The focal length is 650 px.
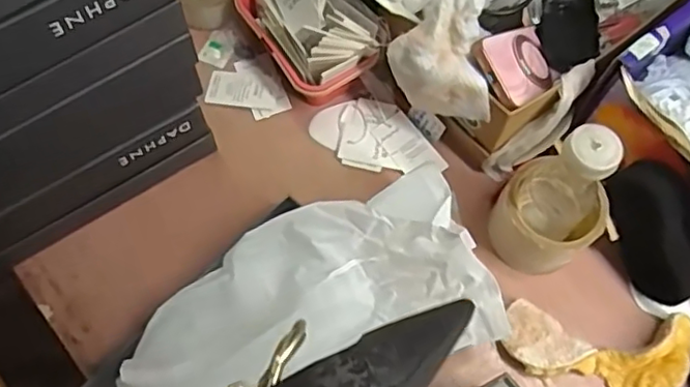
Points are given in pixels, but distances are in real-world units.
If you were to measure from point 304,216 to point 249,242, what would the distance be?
56 mm

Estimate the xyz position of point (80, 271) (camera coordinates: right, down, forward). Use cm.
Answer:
(-25.4, 7.4, 62.2)

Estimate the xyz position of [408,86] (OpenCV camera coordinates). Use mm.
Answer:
(61, -104, 624)

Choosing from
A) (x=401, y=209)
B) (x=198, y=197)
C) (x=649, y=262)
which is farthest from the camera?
(x=198, y=197)

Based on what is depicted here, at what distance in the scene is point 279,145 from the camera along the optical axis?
0.692 m

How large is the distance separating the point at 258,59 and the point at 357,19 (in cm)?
13.6

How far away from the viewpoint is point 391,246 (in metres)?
0.573

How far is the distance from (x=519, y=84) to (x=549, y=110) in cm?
4.2

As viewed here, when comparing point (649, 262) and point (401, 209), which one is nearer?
point (401, 209)

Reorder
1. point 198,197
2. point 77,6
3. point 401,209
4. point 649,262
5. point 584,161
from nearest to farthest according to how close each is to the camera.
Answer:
point 77,6 → point 584,161 → point 401,209 → point 649,262 → point 198,197

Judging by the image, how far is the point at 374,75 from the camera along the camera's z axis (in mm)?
693

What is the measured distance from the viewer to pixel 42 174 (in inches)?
21.43

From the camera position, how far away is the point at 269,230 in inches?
23.16

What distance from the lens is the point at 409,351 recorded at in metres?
0.357

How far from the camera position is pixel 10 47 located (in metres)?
0.419

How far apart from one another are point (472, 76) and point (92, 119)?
334mm

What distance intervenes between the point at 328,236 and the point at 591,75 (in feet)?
0.930

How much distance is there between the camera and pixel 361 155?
67.9cm

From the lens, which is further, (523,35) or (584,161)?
(523,35)

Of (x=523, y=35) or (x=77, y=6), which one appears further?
(x=523, y=35)

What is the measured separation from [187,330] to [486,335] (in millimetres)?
254

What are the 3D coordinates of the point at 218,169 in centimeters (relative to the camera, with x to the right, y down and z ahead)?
(-13.4, -2.7, 67.9)

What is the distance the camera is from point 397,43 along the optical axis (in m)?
0.599
